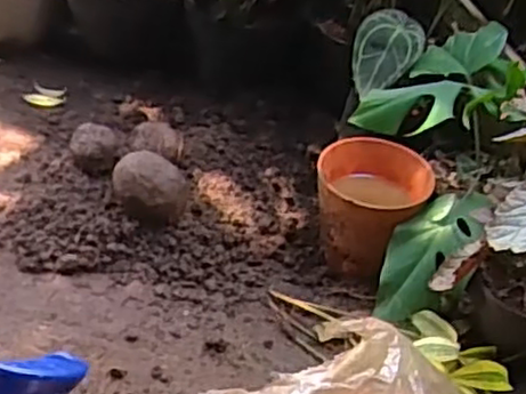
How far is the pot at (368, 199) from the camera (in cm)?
104.9
